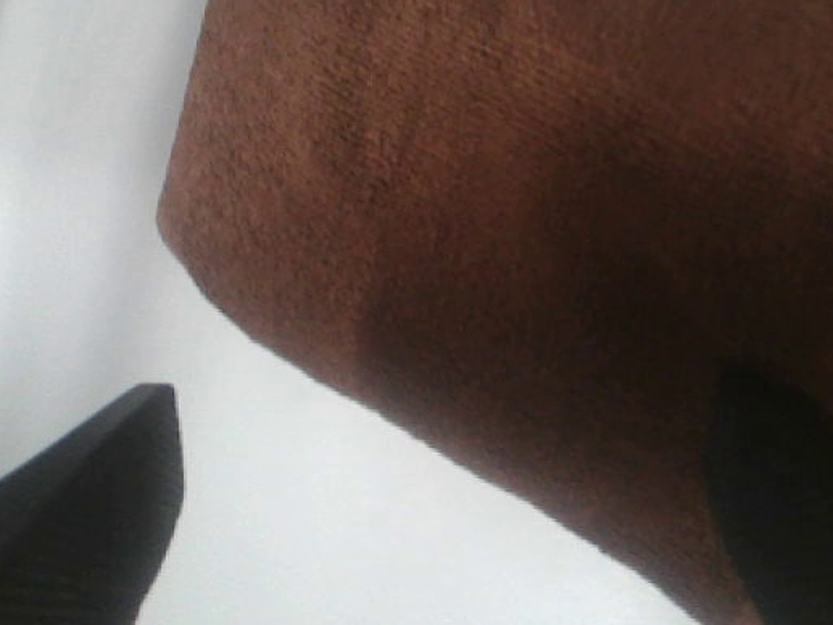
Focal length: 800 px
towel pixel - x=538, y=190
